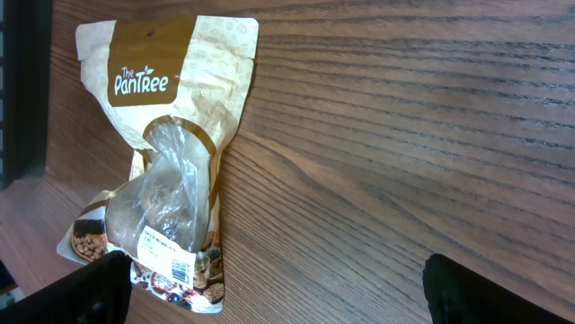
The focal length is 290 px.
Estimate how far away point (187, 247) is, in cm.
20.7
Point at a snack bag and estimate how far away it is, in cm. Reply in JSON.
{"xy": [166, 68], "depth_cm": 19.1}
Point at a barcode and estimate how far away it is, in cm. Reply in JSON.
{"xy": [181, 266], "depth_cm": 21.3}
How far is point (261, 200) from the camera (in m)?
0.20
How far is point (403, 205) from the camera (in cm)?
15.5
